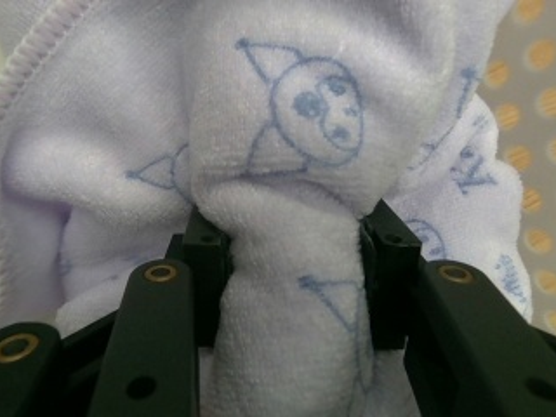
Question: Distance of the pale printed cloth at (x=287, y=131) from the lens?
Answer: Around 0.081 meters.

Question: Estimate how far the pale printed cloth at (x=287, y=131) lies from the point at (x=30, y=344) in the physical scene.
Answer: Around 0.062 meters.

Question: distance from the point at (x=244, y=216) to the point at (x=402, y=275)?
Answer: Around 0.036 meters.

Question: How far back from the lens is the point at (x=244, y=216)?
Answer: Around 0.083 meters.

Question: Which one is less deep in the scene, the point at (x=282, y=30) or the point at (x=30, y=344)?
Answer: The point at (x=30, y=344).

